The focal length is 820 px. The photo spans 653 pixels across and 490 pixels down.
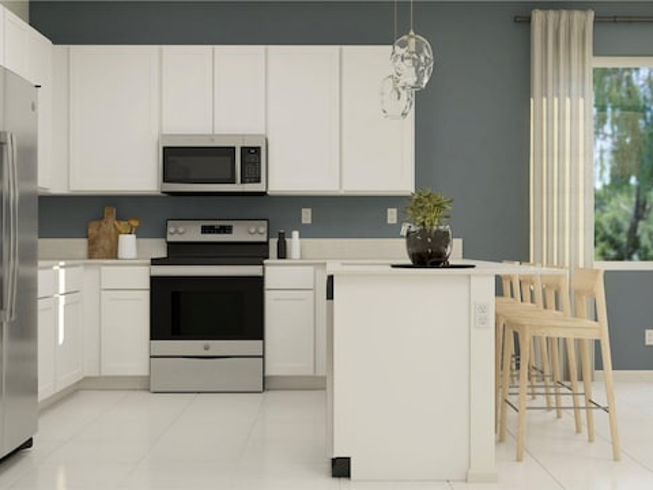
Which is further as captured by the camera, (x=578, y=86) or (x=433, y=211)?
(x=578, y=86)

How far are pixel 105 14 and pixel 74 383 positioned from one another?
8.83 ft

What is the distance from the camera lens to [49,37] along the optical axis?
6.07m

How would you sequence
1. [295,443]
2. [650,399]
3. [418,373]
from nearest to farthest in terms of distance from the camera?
1. [418,373]
2. [295,443]
3. [650,399]

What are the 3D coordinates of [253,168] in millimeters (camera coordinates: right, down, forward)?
(-501, -530, 5662)

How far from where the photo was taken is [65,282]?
16.9 ft

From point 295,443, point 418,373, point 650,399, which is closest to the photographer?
point 418,373

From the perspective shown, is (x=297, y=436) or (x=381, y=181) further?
(x=381, y=181)

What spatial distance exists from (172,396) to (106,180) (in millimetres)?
1582

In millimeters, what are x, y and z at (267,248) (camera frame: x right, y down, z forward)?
(-434, 25, 6032)

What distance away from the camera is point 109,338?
18.3 ft

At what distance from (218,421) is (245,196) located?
1987 mm

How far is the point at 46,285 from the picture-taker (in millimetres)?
4833

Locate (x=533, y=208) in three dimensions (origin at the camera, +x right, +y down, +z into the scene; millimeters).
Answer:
(1507, -262, 5946)

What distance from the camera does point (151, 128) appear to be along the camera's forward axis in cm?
574

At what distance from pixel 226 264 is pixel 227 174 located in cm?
64

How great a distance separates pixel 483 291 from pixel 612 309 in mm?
3062

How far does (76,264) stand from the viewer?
5372mm

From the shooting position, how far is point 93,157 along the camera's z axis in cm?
573

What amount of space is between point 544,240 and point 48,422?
355cm

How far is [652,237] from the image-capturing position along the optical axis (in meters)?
6.15

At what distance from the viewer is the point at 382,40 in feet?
20.0
